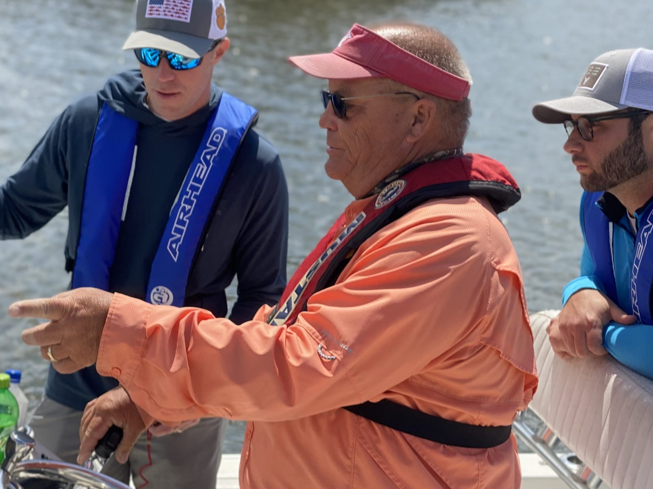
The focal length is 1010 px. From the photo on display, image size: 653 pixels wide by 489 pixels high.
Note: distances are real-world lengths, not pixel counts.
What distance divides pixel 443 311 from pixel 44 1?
20.1m

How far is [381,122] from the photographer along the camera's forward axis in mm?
1847

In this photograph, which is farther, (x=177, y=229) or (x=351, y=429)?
(x=177, y=229)

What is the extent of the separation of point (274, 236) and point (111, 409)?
0.75m

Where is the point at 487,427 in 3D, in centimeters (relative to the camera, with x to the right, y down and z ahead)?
(29, 32, 181)

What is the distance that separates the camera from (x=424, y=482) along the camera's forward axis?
1777mm

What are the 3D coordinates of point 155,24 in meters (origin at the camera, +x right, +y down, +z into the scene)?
(-0.44, -0.57, 2.58)

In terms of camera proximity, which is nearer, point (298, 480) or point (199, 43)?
point (298, 480)

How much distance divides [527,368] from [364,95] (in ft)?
1.88

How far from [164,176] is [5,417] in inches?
28.9

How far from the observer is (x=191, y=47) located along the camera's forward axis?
2.53 m

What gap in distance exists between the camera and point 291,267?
737 cm

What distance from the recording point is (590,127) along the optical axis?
2.37 metres

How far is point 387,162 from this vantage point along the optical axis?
6.17ft

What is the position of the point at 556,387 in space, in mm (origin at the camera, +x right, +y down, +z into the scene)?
(602, 374, 2668)

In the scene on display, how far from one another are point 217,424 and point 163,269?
0.51m

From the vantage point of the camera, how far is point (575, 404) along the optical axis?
257cm

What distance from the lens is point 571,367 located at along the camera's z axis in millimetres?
2591

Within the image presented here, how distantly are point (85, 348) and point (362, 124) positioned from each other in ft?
2.11

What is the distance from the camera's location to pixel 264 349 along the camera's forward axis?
1640 mm

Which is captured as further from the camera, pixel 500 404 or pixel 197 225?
pixel 197 225
